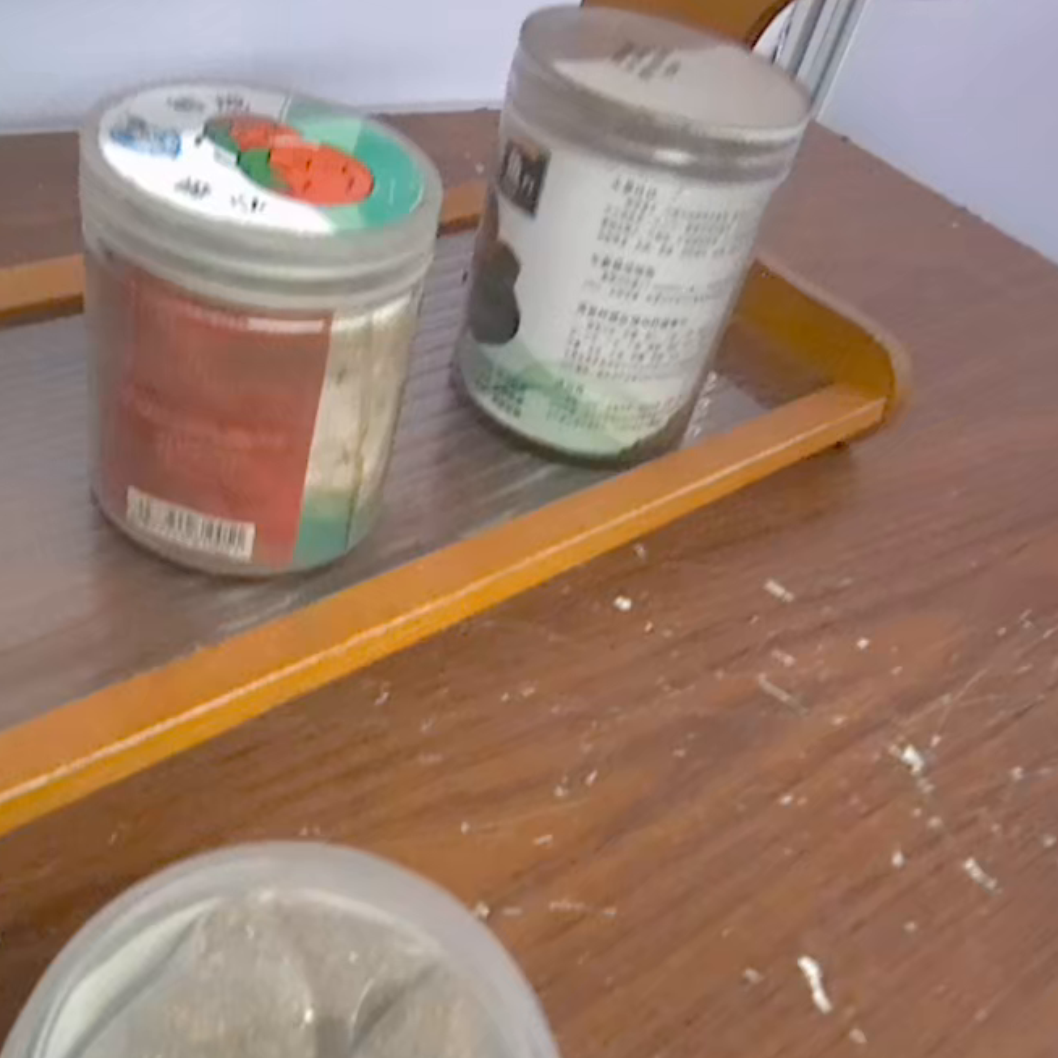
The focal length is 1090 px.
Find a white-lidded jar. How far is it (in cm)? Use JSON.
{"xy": [649, 115], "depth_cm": 28.4}
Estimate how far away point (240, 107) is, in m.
0.269
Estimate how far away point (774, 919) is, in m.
0.263
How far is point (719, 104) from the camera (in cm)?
29.6
